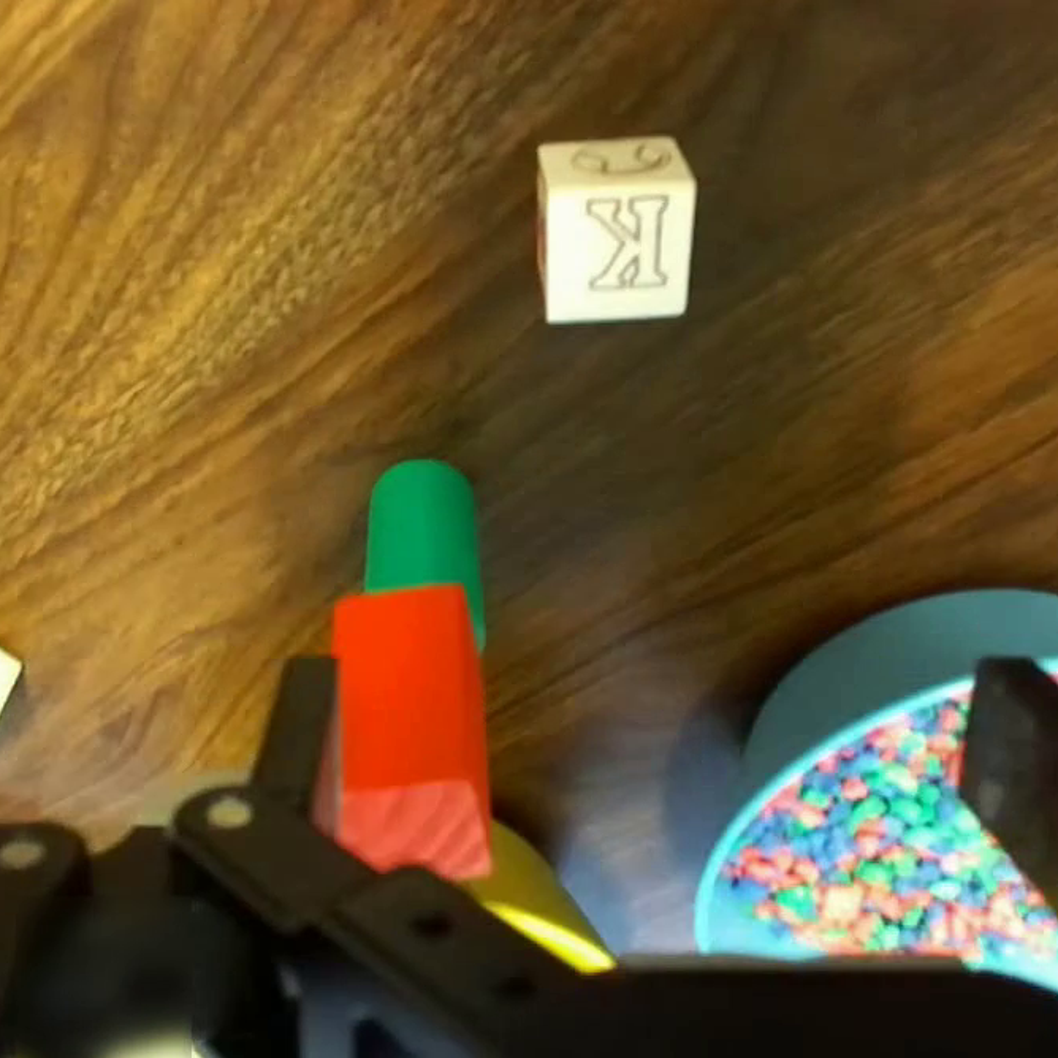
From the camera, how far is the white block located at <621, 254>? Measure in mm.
About 243 mm.
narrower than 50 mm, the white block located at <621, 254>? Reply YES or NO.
YES.
